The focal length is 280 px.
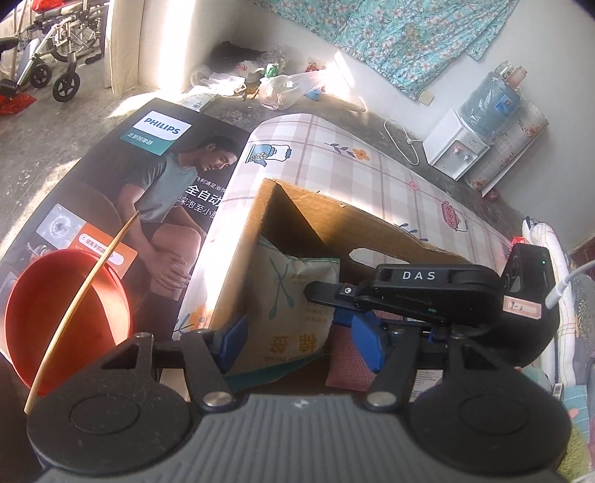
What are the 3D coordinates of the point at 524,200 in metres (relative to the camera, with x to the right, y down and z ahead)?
(1.848, -0.432, 1.716)

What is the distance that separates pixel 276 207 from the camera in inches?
9.40

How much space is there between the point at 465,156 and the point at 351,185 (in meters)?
1.463

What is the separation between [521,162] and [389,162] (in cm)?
179.9

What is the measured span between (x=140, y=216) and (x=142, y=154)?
127mm

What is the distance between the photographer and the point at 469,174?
161.6 centimetres

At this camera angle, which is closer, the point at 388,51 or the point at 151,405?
the point at 151,405

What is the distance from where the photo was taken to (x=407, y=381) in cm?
6.7

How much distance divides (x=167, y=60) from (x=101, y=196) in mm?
1116

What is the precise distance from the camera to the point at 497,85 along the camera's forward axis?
103.5cm

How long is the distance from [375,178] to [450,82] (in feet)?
4.787

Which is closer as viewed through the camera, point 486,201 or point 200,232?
point 200,232

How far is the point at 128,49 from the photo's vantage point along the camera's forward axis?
2.765ft

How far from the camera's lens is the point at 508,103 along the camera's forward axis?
3.472 ft

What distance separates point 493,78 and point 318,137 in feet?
4.660

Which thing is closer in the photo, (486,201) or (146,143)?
(146,143)

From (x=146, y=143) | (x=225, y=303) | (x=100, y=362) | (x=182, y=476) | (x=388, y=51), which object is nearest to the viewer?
(x=182, y=476)

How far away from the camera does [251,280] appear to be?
183 mm

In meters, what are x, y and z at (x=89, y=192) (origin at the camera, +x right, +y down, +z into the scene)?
(-0.317, -0.090, 0.320)

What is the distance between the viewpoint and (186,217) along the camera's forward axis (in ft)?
1.186

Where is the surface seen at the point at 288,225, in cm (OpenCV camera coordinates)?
(-1.2, -2.5, 25.9)

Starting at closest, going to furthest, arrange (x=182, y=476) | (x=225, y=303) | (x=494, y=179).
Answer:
(x=182, y=476)
(x=225, y=303)
(x=494, y=179)

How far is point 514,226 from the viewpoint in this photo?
170.5cm
